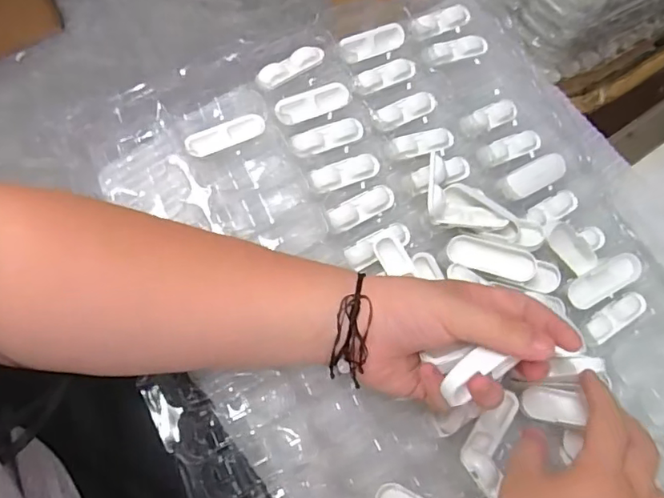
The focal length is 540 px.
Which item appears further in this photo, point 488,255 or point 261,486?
point 488,255

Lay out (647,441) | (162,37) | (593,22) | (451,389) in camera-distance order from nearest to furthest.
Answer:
(451,389), (647,441), (593,22), (162,37)

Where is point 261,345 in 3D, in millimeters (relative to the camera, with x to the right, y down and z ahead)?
(-42, 57, 319)

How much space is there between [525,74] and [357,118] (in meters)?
0.159

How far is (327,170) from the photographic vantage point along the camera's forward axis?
42.3cm

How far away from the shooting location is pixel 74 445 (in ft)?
1.241

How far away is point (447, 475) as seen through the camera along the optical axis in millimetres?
387

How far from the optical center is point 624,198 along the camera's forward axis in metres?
0.474

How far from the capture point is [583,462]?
12.12 inches

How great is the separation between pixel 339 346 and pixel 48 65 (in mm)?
1370

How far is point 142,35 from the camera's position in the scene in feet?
4.764

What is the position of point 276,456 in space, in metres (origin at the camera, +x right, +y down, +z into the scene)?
(-0.037, 0.140, 0.364)

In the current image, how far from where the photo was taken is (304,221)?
40.4 centimetres

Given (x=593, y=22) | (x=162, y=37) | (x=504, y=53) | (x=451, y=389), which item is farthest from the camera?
(x=162, y=37)

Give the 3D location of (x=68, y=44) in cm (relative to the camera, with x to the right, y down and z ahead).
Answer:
(-66.8, -51.9, 136.6)

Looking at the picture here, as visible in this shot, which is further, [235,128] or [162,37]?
[162,37]

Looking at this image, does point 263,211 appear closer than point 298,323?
No

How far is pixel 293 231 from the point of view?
1.319 ft

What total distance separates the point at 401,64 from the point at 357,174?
0.116 m

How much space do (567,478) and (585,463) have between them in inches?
0.52

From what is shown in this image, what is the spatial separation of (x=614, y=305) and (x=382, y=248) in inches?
7.71

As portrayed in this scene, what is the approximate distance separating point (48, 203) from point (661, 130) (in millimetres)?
568

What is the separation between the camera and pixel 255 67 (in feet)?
1.418
